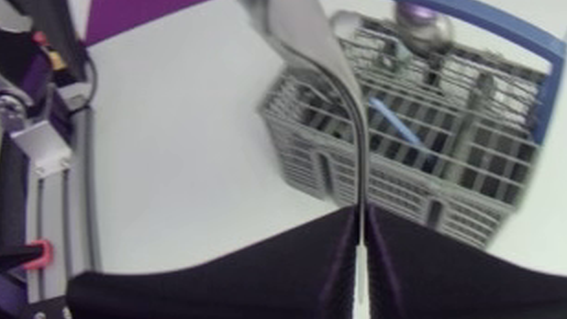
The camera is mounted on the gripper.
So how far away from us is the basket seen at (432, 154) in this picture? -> Approx. 11.4 in
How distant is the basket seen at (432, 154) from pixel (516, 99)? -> Approx. 3.6 in
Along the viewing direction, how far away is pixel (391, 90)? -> Approx. 12.9 in
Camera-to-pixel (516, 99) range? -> Approx. 11.7 in
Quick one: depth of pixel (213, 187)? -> Approx. 17.7 in
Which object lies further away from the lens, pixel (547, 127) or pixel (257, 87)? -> Pixel (257, 87)
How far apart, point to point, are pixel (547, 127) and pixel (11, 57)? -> Approx. 19.6 in
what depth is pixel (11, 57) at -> Approx. 14.3 in
